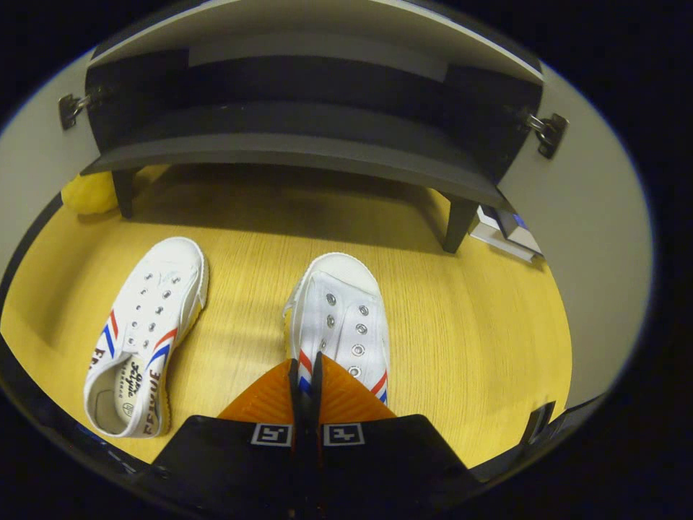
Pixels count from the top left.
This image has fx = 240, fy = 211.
the tabletop at 477,347 depth value = 21.7 cm
farther target (the shoe cabinet at 290,144, point 385,126) = Point 385,126
closer to camera (point 325,240 vs point 158,145) = Point 158,145
